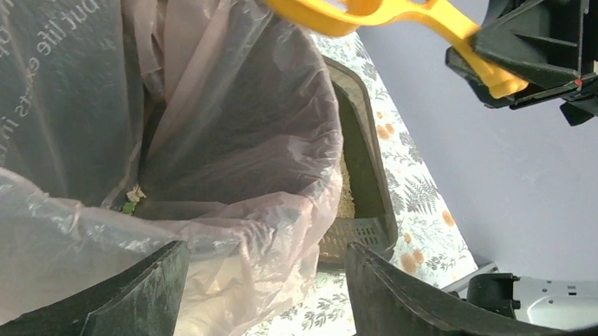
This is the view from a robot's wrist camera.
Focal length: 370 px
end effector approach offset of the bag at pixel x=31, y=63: 15.0 centimeters
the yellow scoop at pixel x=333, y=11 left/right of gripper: Right
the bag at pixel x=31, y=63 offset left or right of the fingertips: Left 16.1 centimeters
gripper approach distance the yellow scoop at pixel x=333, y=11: 12.0 centimeters
